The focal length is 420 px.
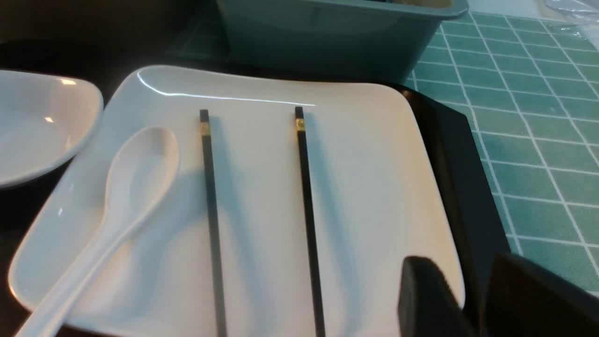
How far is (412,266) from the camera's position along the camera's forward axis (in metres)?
0.101

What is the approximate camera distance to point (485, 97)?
42.5 centimetres

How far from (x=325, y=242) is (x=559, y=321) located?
0.186 metres

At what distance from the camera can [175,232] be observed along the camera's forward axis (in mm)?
263

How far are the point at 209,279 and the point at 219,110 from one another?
15.8cm

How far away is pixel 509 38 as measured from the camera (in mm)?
534

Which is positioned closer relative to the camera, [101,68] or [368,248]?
[368,248]

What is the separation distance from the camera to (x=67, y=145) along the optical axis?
30.4 centimetres

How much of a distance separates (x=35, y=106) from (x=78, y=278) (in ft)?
0.588

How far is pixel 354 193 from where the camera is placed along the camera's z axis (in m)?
0.298

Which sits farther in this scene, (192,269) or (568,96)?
(568,96)

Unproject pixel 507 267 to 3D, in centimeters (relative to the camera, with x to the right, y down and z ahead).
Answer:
(4.9, 2.3, 10.5)

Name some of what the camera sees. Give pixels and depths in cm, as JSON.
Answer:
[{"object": "plate", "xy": [383, 187], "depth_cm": 30.2}]

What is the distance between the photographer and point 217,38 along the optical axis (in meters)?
0.467

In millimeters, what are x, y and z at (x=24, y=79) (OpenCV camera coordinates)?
(-217, -74, 325)

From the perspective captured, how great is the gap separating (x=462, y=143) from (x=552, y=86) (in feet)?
0.710

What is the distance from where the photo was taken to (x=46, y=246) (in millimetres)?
236
